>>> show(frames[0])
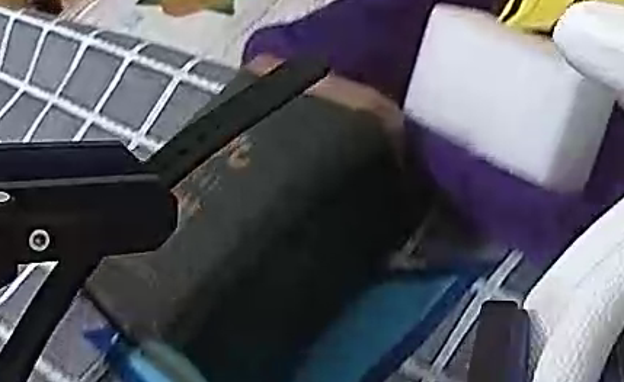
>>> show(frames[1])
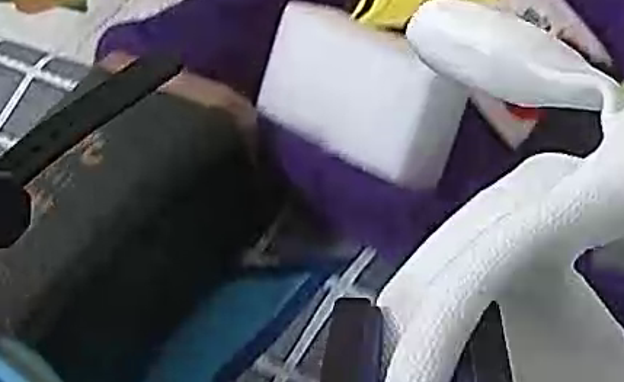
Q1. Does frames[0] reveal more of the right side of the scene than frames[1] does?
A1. no

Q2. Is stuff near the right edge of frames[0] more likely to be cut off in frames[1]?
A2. no

